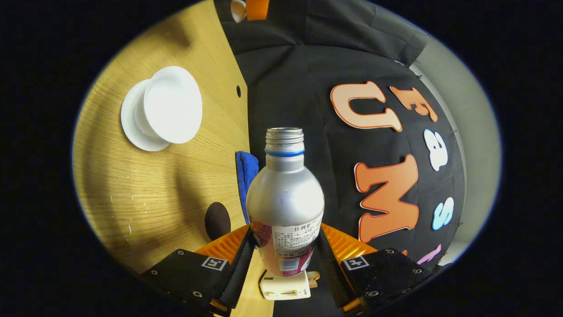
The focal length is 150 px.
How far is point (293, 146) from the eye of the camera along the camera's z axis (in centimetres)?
9.1

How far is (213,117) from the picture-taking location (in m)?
0.336

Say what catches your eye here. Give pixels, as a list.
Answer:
- water bottle (285, 203)

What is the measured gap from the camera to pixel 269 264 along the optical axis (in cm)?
11.6

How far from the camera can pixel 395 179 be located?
1.551 ft

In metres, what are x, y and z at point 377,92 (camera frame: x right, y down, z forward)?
(0.531, -0.422, 0.601)

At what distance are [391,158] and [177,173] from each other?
70.9 centimetres

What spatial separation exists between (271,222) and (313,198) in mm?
35

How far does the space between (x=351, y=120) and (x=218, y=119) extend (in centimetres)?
53.1

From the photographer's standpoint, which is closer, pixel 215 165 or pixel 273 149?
pixel 273 149

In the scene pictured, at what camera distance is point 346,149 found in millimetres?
547

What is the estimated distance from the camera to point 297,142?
0.303ft

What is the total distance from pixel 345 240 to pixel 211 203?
24.9 cm

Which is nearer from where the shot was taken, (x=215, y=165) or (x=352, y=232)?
(x=215, y=165)

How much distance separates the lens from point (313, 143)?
0.572m

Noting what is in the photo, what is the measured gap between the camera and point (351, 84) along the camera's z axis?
2.061ft

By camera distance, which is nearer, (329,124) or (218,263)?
(218,263)

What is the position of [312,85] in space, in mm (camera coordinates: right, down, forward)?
(160, -433, 654)
